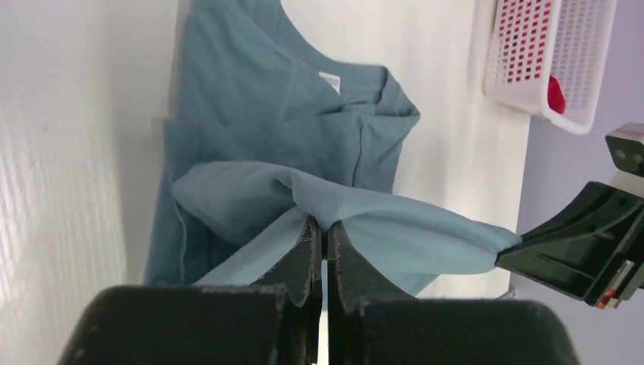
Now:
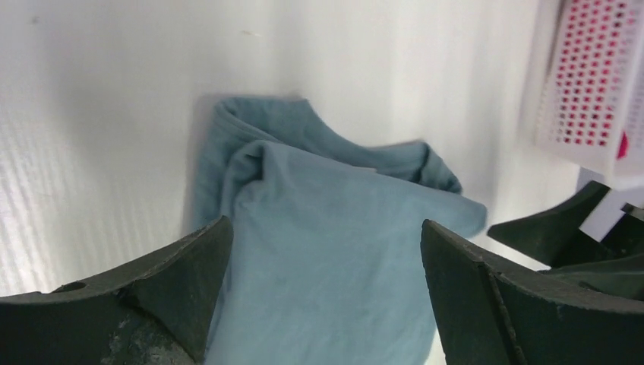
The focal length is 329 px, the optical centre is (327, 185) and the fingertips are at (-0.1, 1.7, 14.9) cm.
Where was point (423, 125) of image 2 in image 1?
[383, 53]
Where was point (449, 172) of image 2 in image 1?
[407, 99]
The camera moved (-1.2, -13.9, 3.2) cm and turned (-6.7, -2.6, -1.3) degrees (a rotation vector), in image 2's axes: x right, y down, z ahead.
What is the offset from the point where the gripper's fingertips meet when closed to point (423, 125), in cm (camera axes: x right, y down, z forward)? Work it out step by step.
Match in image 1: (383, 53)
Lens distortion: small
Corrected for the turn = (383, 53) rotated by (6.7, 2.6, 1.3) degrees = (406, 6)
Shift in y = 6 - 125 = -119 px
Pixels from centre = 6 - 185 = -179 px
Depth = (focal length * move down - pixels from centre * move ahead) / shift = (329 * (-13.9) - (-179) * 3.2) / (-119) = (-4573.1 - (-572.8)) / (-119) = -4000.3 / (-119) = 33.6 cm
Right of the camera = (x - centre x) * depth / focal length = (423 - 327) * 33.6 / 329 = 9.8 cm
Down from the camera = (y - centre y) * depth / focal length = (125 - 185) * 33.6 / 329 = -6.1 cm
Offset = (right, down, depth) - fingertips = (9.8, -6.1, 33.6) - (-0.1, 1.7, 14.9) = (9.9, -7.8, 18.7) cm
If I closed now, would that point be between the fingertips? no
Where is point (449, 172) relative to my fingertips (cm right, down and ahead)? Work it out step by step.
Match in image 1: (407, 99)
Lens distortion: small
Corrected for the turn = (407, 99) rotated by (6.7, 2.6, 1.3) degrees = (429, 57)
Shift in y = 57 - 172 = -115 px
Pixels from centre = 57 - 185 = -128 px
Depth = (focal length * move down - pixels from centre * move ahead) / shift = (329 * (-13.9) - (-128) * 3.2) / (-115) = (-4573.1 - (-409.6)) / (-115) = -4163.5 / (-115) = 36.2 cm
Right of the camera = (x - centre x) * depth / focal length = (449 - 327) * 36.2 / 329 = 13.4 cm
Down from the camera = (y - centre y) * depth / focal length = (172 - 185) * 36.2 / 329 = -1.4 cm
Offset = (right, down, depth) - fingertips = (13.4, -1.4, 36.2) - (-0.1, 1.7, 14.9) = (13.5, -3.1, 21.3) cm
If I closed now, would that point be between the fingertips? no
